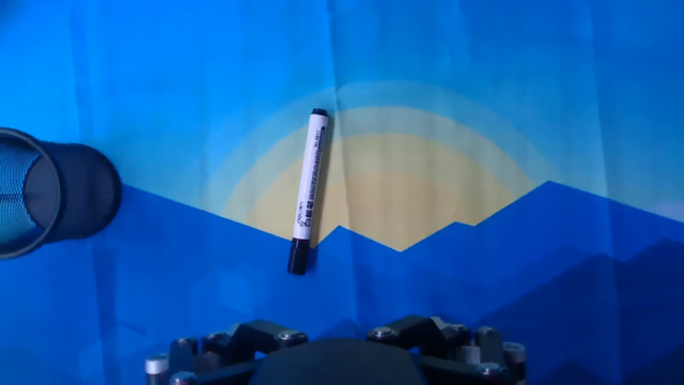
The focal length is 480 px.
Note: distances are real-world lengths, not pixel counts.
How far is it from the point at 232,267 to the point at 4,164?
198 millimetres

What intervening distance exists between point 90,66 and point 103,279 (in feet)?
0.604

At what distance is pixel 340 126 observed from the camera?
1.386 feet

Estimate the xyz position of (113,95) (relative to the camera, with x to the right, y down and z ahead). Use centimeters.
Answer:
(-20.0, -8.0, 41.9)

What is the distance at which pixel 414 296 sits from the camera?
418 millimetres

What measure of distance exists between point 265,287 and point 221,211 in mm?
77

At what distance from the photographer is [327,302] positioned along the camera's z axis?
0.424m

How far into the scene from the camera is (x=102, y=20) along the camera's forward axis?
1.371 feet

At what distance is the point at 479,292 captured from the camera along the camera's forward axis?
41.7 cm

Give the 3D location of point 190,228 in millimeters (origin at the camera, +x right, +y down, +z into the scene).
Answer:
(-135, 35, 422)

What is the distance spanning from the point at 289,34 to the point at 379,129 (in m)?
0.115

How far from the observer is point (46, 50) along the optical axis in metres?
0.417

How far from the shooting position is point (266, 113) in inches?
16.60

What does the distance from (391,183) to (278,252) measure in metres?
0.117

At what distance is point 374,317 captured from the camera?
42.1cm

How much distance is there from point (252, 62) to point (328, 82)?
6.8 centimetres

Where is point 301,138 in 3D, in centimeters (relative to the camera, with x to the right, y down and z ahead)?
(-3.8, -4.4, 42.3)

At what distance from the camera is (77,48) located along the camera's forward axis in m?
0.418
